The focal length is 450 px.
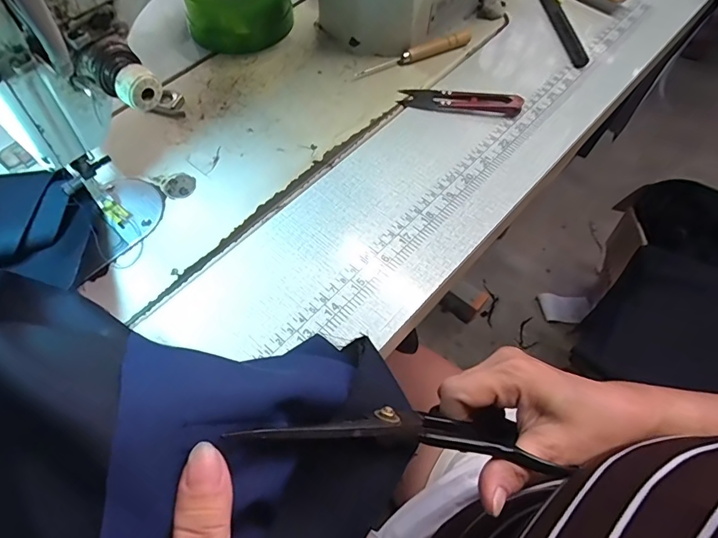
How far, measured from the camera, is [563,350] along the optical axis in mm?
1116

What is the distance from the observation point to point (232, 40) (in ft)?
1.361

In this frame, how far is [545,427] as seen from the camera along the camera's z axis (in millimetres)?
265

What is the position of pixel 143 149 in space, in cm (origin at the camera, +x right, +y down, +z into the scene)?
(-17.6, -9.7, 35.7)

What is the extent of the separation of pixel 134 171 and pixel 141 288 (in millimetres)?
107

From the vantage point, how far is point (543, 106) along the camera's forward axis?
40.3 centimetres

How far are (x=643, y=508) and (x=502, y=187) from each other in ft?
0.738

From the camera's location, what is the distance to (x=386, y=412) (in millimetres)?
239

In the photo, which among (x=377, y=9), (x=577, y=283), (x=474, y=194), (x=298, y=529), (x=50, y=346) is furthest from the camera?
(x=577, y=283)

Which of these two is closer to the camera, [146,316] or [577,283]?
[146,316]

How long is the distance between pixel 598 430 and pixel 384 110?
0.282 m

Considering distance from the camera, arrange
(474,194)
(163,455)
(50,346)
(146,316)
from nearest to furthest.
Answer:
(163,455)
(50,346)
(146,316)
(474,194)

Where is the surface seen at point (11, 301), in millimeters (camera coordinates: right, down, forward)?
(-164, 16, 203)

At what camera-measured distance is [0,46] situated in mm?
181

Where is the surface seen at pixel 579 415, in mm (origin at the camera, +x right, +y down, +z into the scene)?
(124, 83, 266)

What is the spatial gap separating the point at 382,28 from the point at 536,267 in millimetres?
950

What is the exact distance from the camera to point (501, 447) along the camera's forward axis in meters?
0.255

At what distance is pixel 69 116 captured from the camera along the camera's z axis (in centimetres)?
23.4

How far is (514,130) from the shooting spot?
387mm

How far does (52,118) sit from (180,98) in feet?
0.552

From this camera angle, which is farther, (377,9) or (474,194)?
(377,9)

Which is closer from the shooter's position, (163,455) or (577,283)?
(163,455)

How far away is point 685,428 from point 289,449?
9.13 inches
